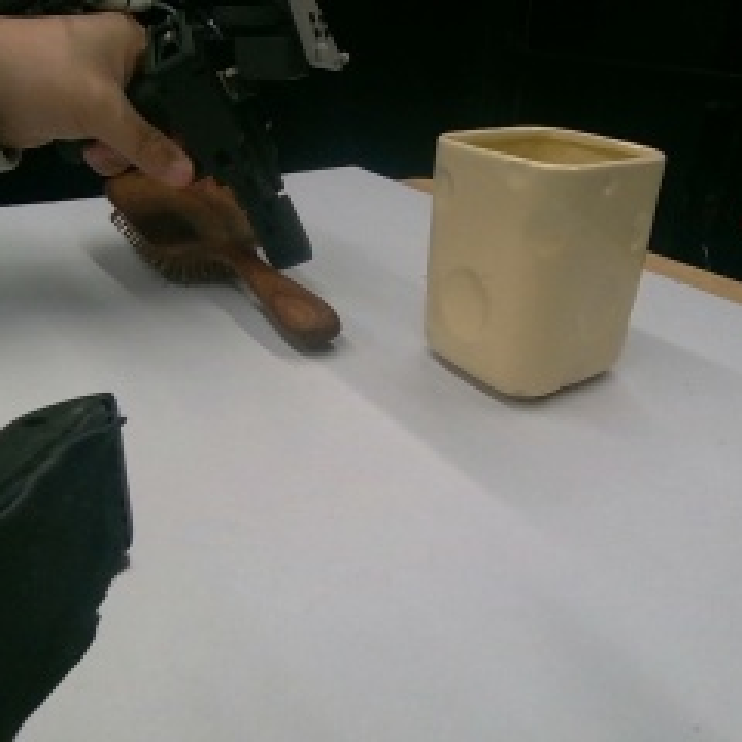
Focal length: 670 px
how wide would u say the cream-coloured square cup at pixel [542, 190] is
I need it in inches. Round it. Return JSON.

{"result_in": 4}

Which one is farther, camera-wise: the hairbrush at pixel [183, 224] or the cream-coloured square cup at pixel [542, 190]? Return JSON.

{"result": "hairbrush"}

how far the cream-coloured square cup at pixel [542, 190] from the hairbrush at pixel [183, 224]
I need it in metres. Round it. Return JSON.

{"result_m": 0.25}

